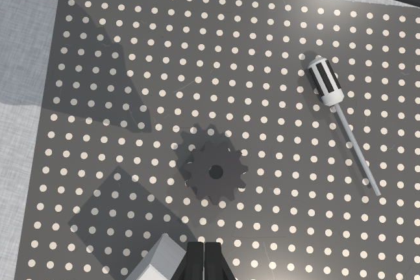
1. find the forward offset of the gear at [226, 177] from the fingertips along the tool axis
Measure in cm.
around 9.0 cm
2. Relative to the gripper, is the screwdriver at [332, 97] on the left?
no
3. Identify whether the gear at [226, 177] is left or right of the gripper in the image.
right
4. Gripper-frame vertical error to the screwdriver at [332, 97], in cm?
5.5 cm up
